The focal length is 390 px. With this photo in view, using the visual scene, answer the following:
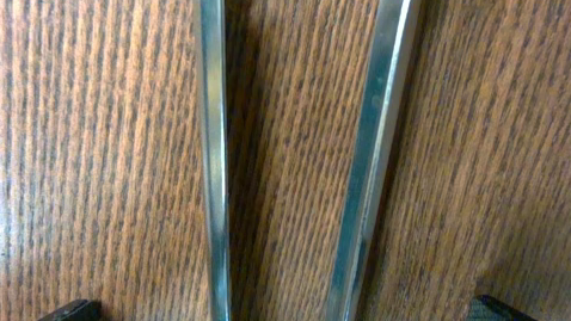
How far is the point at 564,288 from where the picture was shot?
9.4 centimetres

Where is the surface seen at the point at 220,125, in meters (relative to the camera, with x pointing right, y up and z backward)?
(-0.014, 0.007, -0.081)

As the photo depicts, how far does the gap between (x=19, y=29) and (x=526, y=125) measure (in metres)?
0.106

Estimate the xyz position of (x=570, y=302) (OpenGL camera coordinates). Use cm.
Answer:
(7.2, -3.6, -9.5)

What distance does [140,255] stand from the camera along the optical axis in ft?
0.296

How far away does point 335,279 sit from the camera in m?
0.092

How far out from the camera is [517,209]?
0.088 metres

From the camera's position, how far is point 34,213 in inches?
3.44

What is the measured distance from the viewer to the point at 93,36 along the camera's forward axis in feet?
0.256

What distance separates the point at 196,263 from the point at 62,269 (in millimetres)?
32

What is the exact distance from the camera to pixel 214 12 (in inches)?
2.99

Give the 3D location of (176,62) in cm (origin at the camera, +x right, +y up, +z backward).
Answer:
(-2.2, 2.0, -7.9)

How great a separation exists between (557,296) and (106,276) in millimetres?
111

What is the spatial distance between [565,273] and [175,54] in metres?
0.104

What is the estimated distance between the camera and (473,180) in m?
0.086

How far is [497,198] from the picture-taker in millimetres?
87
